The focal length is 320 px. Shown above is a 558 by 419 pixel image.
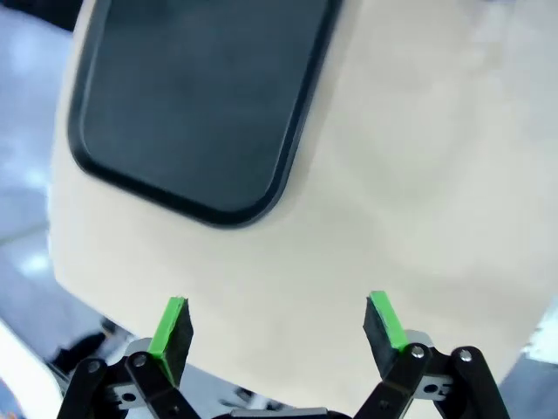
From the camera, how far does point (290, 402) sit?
1.051ft

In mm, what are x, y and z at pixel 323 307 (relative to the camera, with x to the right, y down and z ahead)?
(41, 86, 281)

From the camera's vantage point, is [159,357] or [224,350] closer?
[159,357]

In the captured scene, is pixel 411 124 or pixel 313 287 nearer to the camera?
pixel 411 124

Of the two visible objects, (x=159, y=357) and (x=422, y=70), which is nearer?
(x=159, y=357)

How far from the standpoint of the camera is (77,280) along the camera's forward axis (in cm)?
36.9

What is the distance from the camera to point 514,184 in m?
0.21

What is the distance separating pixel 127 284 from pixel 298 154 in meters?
0.25

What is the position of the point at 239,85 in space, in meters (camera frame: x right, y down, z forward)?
(-0.033, -0.108, 0.250)

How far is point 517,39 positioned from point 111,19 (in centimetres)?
40.0

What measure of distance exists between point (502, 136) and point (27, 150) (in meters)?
1.85

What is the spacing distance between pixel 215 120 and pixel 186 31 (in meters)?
0.09

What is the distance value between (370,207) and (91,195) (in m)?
0.30

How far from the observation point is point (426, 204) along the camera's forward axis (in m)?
0.24

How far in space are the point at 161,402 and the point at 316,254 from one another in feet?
0.69

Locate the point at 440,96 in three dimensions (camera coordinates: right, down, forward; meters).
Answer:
(0.128, -0.093, 0.214)

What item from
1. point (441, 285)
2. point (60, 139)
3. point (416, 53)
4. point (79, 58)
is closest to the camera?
point (416, 53)

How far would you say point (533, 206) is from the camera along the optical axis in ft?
0.69

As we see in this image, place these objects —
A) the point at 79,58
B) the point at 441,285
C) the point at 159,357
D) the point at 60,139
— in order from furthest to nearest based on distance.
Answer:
the point at 60,139
the point at 79,58
the point at 441,285
the point at 159,357

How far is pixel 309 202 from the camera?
262mm

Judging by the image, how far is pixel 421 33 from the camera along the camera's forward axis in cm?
20.5

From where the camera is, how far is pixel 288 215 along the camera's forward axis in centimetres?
26.9

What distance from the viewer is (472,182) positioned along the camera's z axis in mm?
222
